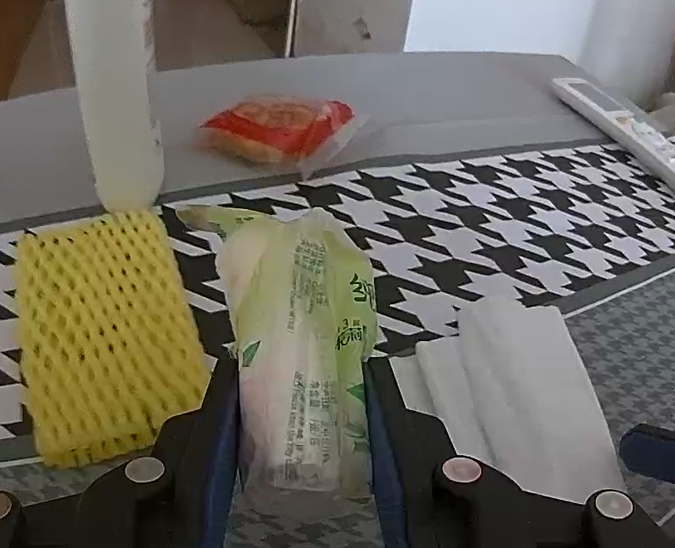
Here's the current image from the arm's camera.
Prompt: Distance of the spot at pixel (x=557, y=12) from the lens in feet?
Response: 4.4

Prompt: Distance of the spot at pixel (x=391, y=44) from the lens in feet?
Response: 4.4

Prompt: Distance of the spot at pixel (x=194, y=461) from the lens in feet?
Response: 0.3

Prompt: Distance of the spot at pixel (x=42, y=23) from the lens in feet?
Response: 8.0

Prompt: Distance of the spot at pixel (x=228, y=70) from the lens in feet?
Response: 1.2

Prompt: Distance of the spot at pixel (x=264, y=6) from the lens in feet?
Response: 8.1

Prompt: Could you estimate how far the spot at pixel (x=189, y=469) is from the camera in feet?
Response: 0.3

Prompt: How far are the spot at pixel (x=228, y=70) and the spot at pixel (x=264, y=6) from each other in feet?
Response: 8.1

